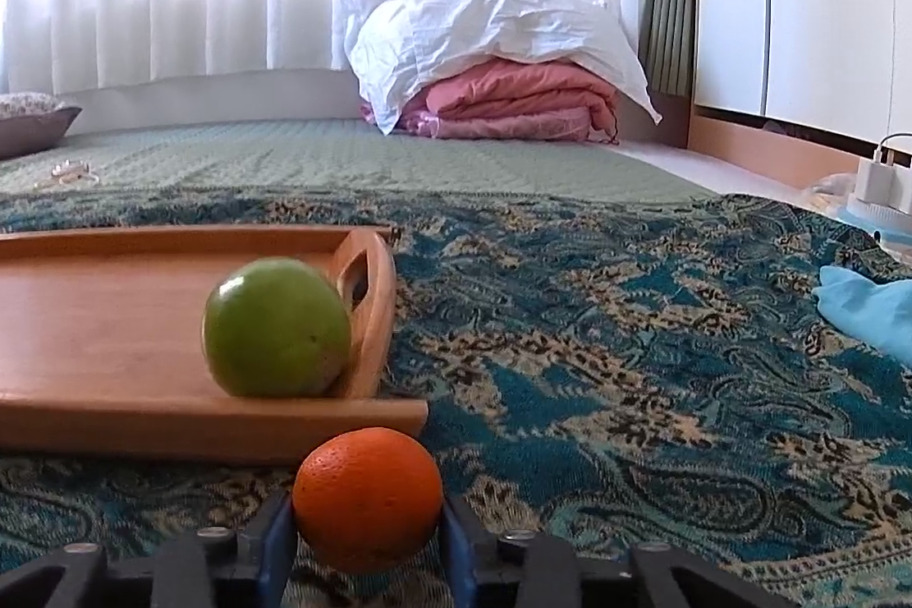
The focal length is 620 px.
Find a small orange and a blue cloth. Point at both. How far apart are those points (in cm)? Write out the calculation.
Small orange: pixel (368, 500), depth ~ 12.1 cm
Blue cloth: pixel (893, 318), depth ~ 29.9 cm
Offset across the image ~ 35.7 cm
Depth offset = 29.9 - 12.1 = 17.8 cm
Straight-line distance = sqrt(offset across the image**2 + depth offset**2) = sqrt(35.7**2 + 17.8**2) = 39.9 cm
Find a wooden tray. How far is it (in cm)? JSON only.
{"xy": [64, 408], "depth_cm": 20.3}
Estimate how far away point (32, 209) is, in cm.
61.9
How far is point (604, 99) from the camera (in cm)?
129.5
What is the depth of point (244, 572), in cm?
9.3
